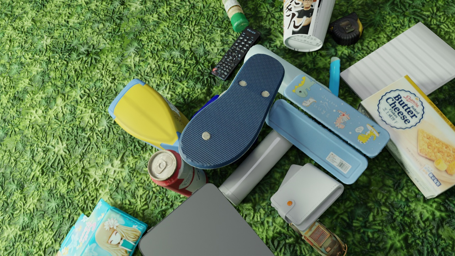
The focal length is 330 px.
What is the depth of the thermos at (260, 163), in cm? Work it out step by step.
Edges: (282, 136), (226, 198)
Physical size across the line of sight ~ 17.1 cm
Apparent size = sqrt((282 - 226)**2 + (198 - 136)**2) = 84 px
Depth = focal length * physical size / apparent size = 330 * 17.1 / 84 = 67.2 cm
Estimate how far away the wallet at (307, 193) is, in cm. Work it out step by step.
Edges: (325, 173), (282, 218)
Physical size across the line of sight ~ 12.0 cm
Apparent size = sqrt((325 - 282)**2 + (218 - 173)**2) = 62 px
Depth = focal length * physical size / apparent size = 330 * 12.0 / 62 = 63.9 cm
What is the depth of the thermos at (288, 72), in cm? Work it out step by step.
Edges: (255, 45), (328, 91)
Physical size across the line of sight ~ 19.0 cm
Apparent size = sqrt((328 - 255)**2 + (91 - 45)**2) = 86 px
Depth = focal length * physical size / apparent size = 330 * 19.0 / 86 = 72.9 cm
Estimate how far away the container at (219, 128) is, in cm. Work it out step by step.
Edges: (192, 166), (262, 96)
Physical size across the line of sight ~ 21.1 cm
Apparent size = sqrt((262 - 192)**2 + (166 - 96)**2) = 99 px
Depth = focal length * physical size / apparent size = 330 * 21.1 / 99 = 70.3 cm
